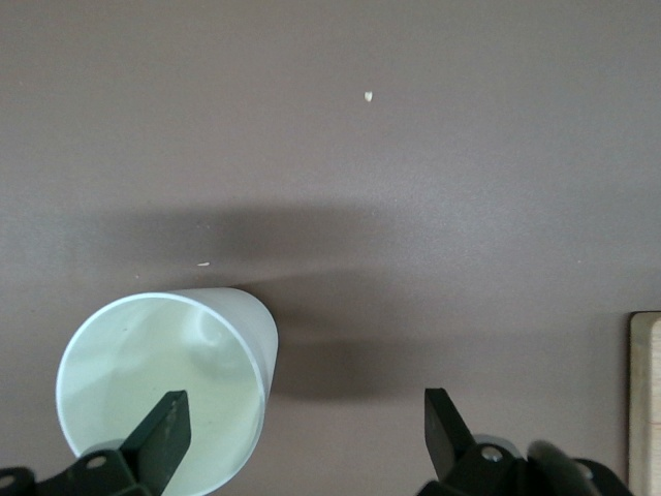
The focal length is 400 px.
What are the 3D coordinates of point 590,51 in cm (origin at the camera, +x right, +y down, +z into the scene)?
(13.2, -10.2, 20.3)

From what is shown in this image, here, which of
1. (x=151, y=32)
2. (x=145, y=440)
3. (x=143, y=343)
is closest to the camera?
(x=145, y=440)

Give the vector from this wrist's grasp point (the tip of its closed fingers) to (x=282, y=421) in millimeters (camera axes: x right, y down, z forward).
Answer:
(-17, 36, 58)

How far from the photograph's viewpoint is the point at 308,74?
210mm

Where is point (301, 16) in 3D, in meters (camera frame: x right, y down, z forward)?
(-0.017, -0.123, 0.209)

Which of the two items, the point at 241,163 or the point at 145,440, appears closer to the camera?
the point at 145,440

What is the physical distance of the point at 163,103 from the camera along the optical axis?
215 millimetres

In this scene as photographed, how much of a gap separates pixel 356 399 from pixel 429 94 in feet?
0.551

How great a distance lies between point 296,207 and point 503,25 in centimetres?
14.2

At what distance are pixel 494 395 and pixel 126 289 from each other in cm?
21.1

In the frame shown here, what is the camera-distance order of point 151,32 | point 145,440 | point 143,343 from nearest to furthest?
point 145,440 < point 143,343 < point 151,32

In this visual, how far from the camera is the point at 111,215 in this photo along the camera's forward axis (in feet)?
0.722

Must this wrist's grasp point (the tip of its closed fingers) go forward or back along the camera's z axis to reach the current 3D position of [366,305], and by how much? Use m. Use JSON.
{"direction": "forward", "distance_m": 0.052}

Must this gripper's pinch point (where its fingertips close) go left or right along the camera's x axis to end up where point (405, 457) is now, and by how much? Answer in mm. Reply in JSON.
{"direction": "right", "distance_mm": 51}

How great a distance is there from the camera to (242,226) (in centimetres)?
21.7

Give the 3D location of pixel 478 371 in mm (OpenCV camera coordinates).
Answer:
(79, 66, 215)

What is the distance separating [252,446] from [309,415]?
0.087m

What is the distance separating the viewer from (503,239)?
211 millimetres

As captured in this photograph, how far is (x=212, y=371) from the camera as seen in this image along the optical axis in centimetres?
22.2

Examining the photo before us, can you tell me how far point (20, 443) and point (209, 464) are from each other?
156 mm

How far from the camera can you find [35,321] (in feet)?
0.741

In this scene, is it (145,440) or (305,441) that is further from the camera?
(305,441)

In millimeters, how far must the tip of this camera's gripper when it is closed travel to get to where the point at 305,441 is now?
75

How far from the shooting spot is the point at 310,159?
21.3cm

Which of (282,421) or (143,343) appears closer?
(143,343)

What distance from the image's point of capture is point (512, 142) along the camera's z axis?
20.7cm
